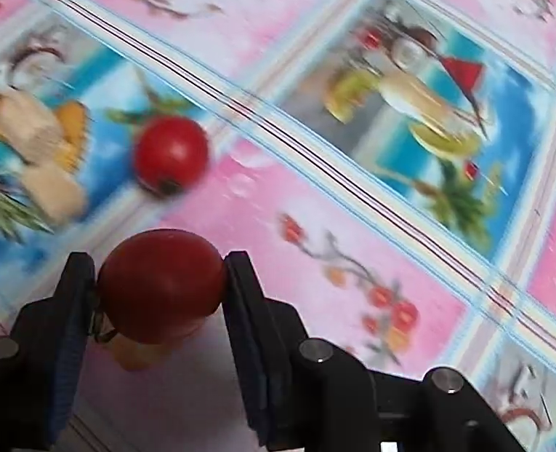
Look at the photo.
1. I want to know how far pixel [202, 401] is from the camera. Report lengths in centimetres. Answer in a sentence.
I'd say 14.9 centimeters.
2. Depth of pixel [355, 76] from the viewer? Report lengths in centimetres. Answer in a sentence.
I'd estimate 21.2 centimeters.
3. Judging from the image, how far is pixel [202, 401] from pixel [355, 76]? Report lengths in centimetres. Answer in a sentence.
It's about 16.1 centimeters.
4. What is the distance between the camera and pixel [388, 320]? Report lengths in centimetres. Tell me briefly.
Close to 16.8 centimeters.
